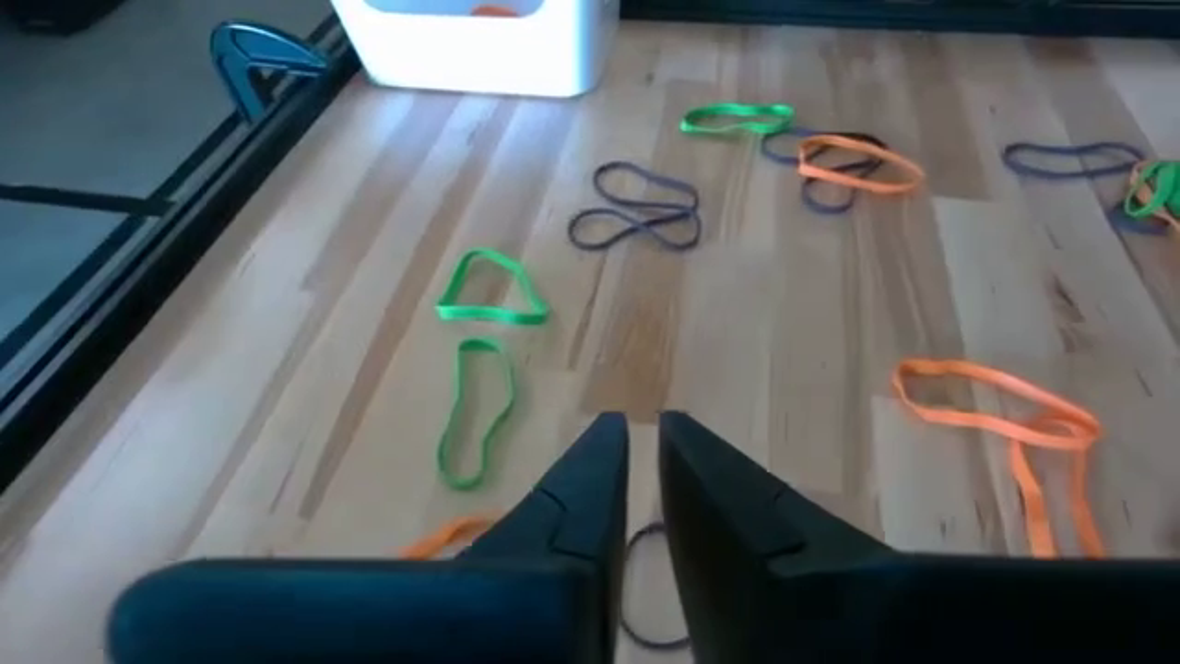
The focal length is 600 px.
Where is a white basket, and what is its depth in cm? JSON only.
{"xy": [432, 47], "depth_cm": 40.5}
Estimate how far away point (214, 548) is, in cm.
23.5
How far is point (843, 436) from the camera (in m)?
0.25
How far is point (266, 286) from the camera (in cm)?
32.3
